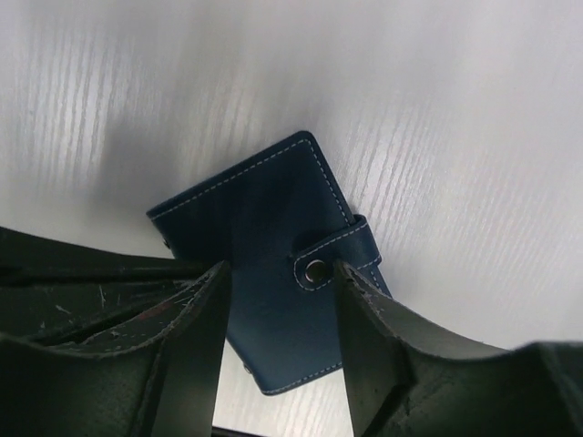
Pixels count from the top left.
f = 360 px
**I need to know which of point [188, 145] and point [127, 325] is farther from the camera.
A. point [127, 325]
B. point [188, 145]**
B.

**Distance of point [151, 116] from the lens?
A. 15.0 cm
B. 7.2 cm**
A.

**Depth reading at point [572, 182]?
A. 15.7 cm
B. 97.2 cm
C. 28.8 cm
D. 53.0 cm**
A.

